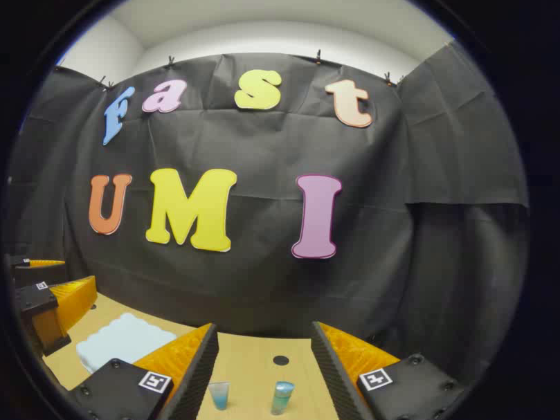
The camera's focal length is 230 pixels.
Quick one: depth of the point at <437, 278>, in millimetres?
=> 685
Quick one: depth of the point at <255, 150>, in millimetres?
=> 799
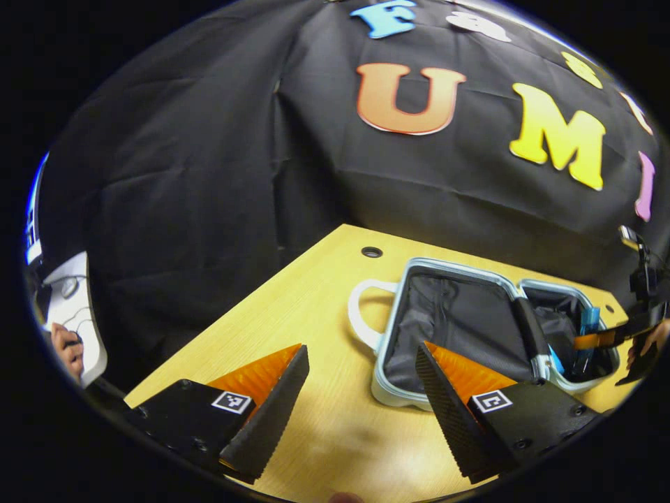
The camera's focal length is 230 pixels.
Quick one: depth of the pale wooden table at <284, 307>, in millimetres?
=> 319
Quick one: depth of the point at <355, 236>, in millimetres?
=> 595
